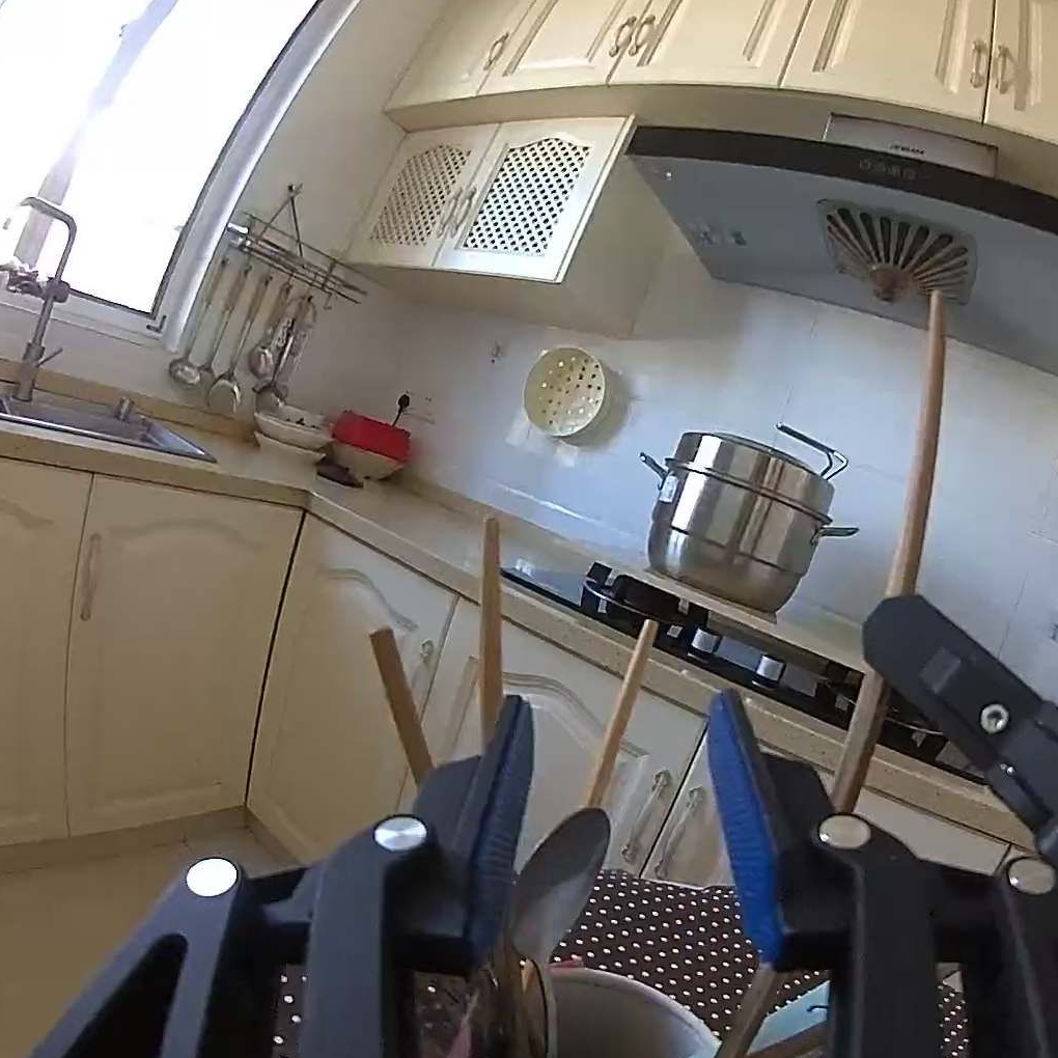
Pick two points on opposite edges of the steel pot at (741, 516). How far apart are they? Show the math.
True span: about 29.0 cm
Opposite edges: (651, 526), (827, 515)
Span in the image = sqrt((827 - 651)^2 + (526 - 515)^2) = 176 px
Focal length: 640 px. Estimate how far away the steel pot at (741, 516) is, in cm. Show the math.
Distance = focal length * true span / span in the image = 640 * 29.0 / 176 = 105.5 cm
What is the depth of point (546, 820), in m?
0.835
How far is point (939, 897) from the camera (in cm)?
6.7
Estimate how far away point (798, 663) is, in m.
0.965
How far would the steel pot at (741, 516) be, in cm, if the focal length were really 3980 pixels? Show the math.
Distance = focal length * true span / span in the image = 3980 * 29.0 / 176 = 655.8 cm
